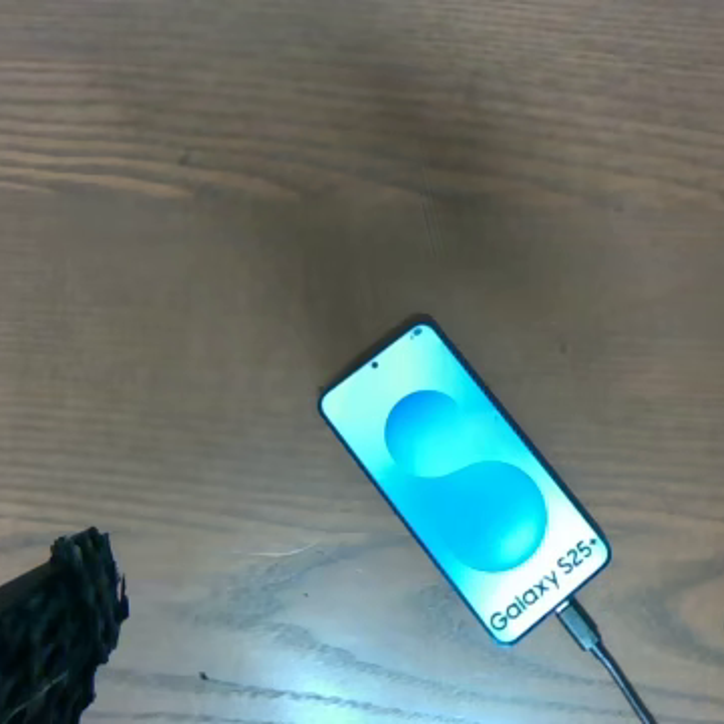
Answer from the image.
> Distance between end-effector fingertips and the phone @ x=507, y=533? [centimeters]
24.3
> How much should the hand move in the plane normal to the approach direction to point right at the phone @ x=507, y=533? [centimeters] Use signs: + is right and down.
4.2, 15.0
